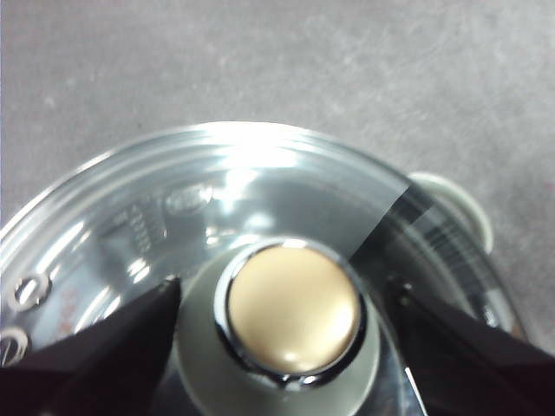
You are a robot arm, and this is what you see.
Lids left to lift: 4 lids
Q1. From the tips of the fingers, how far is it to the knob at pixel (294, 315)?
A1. ~19 mm

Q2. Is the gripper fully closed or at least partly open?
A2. At least partly open

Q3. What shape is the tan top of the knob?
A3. Round, like a disc

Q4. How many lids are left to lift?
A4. There are 4 lids left to lift.

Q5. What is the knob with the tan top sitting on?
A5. The knob is on top of a clear glass lid.

